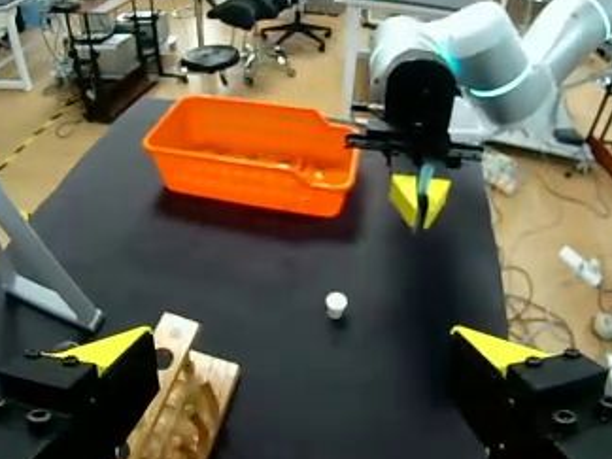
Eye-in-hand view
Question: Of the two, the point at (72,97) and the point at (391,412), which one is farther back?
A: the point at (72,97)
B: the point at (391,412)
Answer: A

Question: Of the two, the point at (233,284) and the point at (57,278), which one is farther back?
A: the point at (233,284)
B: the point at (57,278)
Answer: A

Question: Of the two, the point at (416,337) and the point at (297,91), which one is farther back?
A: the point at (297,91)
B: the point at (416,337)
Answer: A

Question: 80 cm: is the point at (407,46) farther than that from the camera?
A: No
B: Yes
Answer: A

